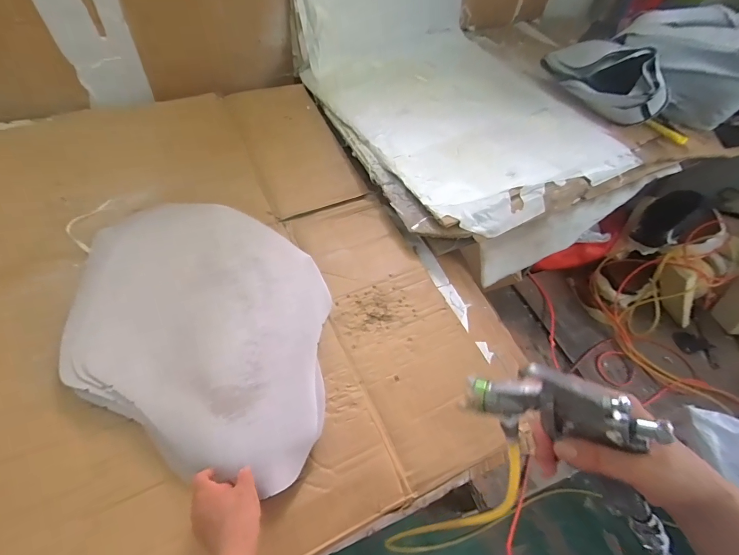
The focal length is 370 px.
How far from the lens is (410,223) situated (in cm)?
80.8

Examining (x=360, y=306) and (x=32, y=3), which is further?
(x=32, y=3)

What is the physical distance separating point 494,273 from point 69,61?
3.847ft

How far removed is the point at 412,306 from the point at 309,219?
0.312m

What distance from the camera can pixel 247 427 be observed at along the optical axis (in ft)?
1.785

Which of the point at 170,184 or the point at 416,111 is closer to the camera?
the point at 170,184

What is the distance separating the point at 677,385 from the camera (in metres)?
1.352

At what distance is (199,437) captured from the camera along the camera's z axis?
0.524m

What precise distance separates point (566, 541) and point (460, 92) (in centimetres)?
136.5

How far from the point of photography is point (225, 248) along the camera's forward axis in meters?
0.711

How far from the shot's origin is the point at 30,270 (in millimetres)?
679

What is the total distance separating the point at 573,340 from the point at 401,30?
1233 mm

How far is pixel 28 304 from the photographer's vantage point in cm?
63.6

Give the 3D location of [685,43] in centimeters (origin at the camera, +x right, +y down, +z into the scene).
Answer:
(79.7, -59.0, 93.7)

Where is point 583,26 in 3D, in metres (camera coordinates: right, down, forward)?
(0.734, -0.861, 1.276)

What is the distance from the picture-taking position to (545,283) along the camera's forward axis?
1552 mm

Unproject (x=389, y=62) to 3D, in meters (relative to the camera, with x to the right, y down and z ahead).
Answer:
(0.059, -0.630, 1.088)

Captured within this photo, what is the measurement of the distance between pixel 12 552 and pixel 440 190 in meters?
0.898

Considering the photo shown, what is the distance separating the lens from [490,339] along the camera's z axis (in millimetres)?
743

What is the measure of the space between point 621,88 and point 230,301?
1095 millimetres

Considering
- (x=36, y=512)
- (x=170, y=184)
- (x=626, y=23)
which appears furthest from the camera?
(x=626, y=23)

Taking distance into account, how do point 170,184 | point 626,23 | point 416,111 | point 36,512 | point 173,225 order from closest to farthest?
point 36,512, point 173,225, point 170,184, point 416,111, point 626,23
